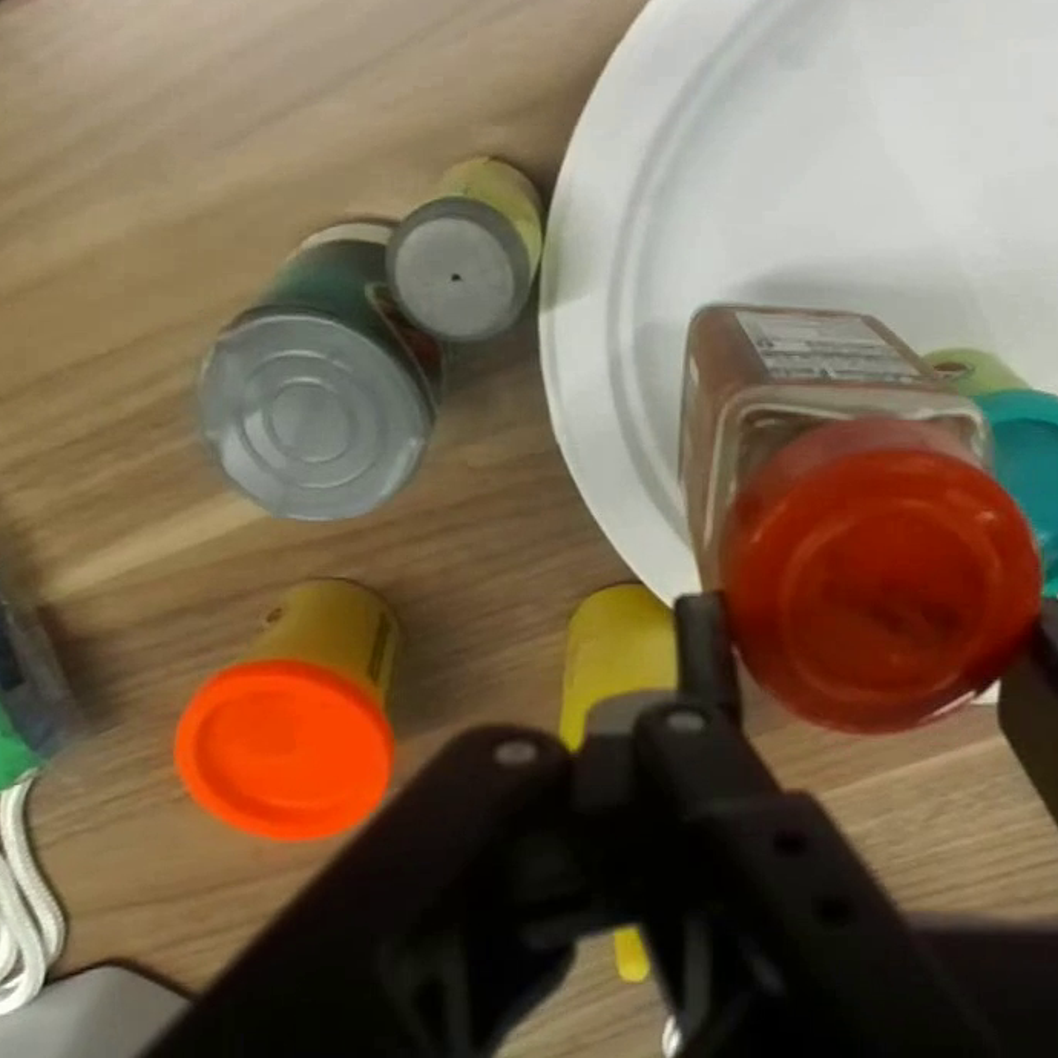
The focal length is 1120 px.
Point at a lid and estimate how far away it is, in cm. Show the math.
Location: (285, 733)
Edge pixels: (177, 750), (393, 750)
Span in the image = 393 − 177 = 216 px
Physical span ≈ 5.1 cm
Distance from the camera = focal length × physical span ÷ span in the image = 1120 × 5.1 ÷ 216 = 26.4 cm
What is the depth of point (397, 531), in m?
0.304
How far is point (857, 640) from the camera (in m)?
0.152
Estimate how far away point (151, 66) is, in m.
0.248
